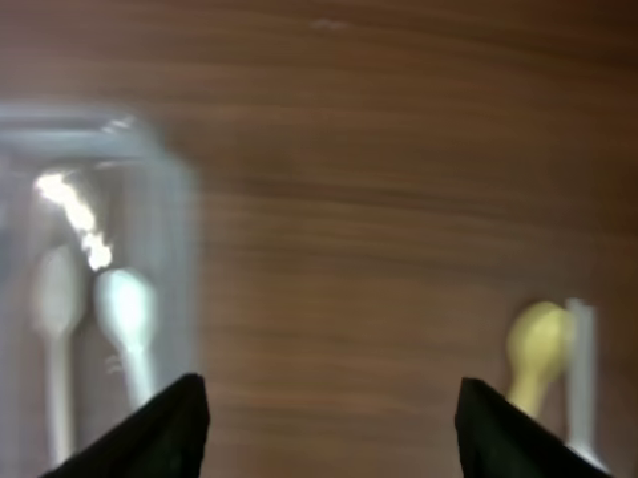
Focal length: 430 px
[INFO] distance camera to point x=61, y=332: 31.3 cm
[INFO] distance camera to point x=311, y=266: 31.1 cm
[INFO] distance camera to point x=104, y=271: 31.2 cm
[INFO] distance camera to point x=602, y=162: 30.9 cm
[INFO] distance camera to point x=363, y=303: 31.1 cm
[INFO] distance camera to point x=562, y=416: 31.0 cm
